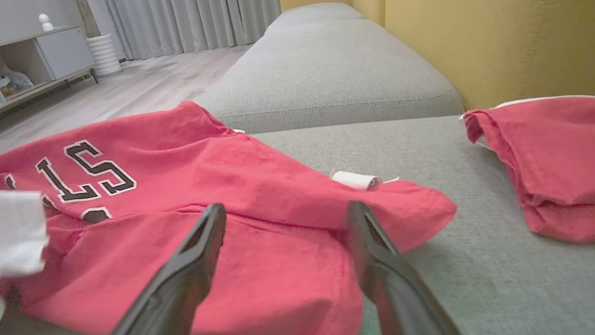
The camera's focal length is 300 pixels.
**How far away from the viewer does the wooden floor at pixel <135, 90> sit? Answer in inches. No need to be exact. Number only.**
90

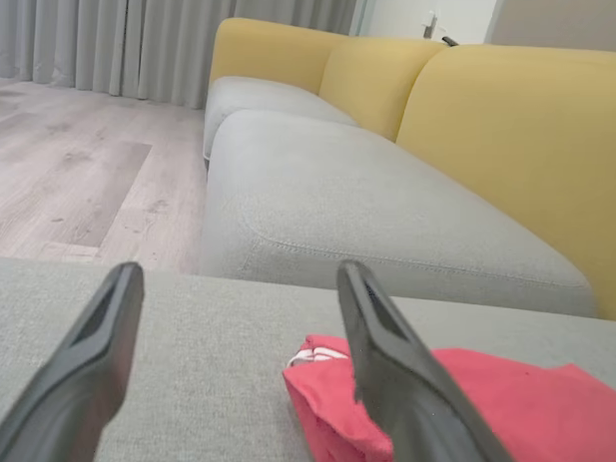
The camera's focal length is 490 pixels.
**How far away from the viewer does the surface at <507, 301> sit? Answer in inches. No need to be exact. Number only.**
28

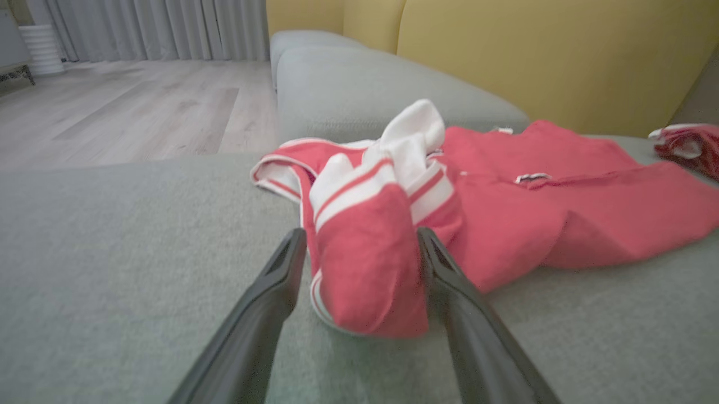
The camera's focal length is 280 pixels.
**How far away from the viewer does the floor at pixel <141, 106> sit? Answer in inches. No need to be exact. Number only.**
59

